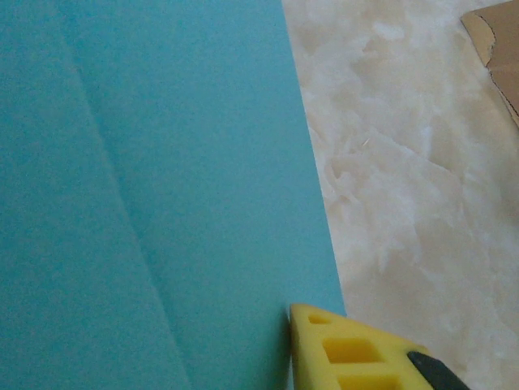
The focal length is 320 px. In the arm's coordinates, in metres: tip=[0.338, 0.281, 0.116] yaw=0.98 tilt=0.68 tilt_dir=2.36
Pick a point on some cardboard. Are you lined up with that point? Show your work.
Cardboard: at (492, 26)
Spot straight below the gripper: (261, 319)
Offset right in the image ≈ 0.205 m
Offset up in the image ≈ 0.206 m
Image right, in the arm's axes = (cos(yaw), sin(yaw)) = (cos(0.98), sin(0.98)) = (0.557, 0.830)
Image up, in the arm's axes = (-sin(yaw), cos(yaw)) = (-0.830, 0.557)
Move = offset right · image right + offset up · image up = 0.205 · (0.557, 0.830) + 0.206 · (-0.830, 0.557) = (-0.057, 0.285) m
New position = tip + move = (0.338, 0.281) + (-0.057, 0.285) = (0.281, 0.566) m
Distance to move = √((-0.057)² + 0.285²) = 0.291 m
Lined up (within 0.02 m)? 0.291 ≥ 0.02, so no
